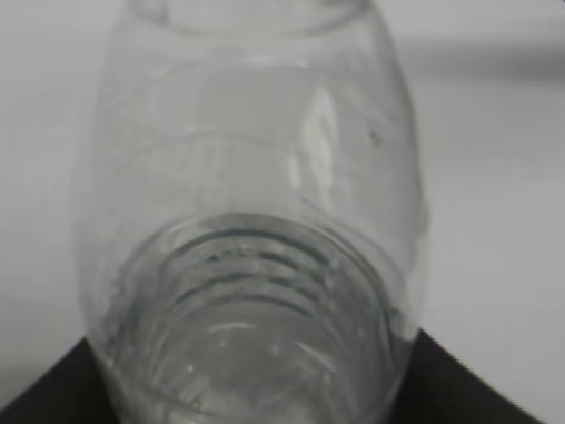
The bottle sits 12.0 cm from the gripper's fingertips.
